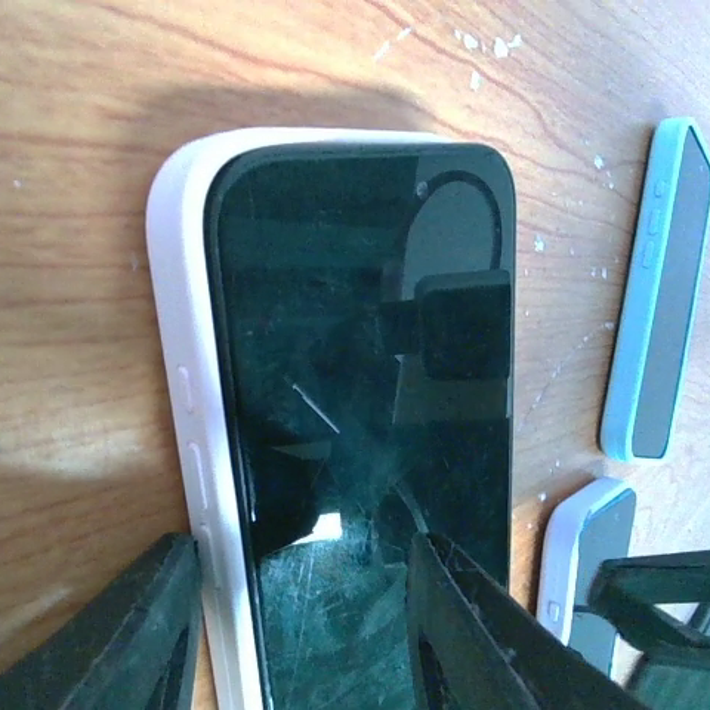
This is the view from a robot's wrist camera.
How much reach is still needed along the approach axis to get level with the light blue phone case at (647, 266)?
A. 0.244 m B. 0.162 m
B. 0.162 m
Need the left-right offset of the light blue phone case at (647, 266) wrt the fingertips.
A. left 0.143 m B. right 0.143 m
B. right 0.143 m
